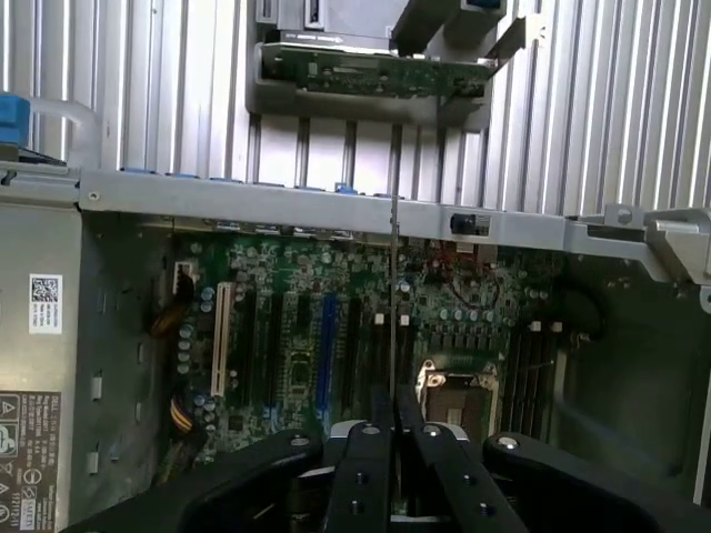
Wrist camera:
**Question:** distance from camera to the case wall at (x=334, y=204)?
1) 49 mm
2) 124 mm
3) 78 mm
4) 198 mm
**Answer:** 4

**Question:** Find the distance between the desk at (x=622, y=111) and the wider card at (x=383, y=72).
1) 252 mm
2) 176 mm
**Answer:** 1

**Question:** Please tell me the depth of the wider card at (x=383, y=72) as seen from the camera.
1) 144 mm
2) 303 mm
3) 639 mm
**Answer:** 2

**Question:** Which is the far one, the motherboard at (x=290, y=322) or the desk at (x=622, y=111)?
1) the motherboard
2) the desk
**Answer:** 2

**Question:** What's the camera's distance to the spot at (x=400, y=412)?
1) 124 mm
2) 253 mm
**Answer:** 1

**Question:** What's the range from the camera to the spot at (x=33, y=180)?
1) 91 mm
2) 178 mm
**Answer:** 2

